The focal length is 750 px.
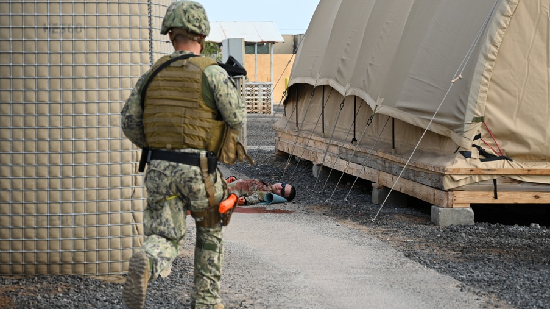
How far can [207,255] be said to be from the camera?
439 cm

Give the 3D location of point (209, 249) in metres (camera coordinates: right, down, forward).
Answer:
(-0.39, 0.56, 4.39)

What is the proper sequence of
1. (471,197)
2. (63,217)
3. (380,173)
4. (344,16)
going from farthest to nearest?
(344,16), (380,173), (471,197), (63,217)

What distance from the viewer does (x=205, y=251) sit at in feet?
14.4

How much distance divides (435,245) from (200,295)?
11.5 ft

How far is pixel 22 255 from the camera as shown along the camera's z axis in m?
5.34

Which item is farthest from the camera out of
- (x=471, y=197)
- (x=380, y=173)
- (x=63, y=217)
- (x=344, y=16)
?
(x=344, y=16)

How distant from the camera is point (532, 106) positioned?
8.33 metres

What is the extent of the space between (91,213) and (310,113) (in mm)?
9017

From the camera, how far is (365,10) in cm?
1204

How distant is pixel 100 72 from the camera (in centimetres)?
534

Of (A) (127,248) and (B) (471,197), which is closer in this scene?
(A) (127,248)

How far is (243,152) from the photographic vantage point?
4.42 m

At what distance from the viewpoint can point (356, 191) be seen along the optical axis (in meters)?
11.6

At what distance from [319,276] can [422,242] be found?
184 centimetres

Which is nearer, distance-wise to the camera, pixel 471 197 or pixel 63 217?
pixel 63 217

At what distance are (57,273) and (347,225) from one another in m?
3.91

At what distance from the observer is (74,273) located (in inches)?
213

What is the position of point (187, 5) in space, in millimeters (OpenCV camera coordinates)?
(-496, -841, 4243)

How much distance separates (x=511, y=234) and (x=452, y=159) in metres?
1.03

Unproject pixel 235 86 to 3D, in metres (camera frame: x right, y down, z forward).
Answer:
(-0.23, -0.40, 4.42)

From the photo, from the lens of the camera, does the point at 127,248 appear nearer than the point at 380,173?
Yes

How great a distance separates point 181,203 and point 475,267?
3.07m
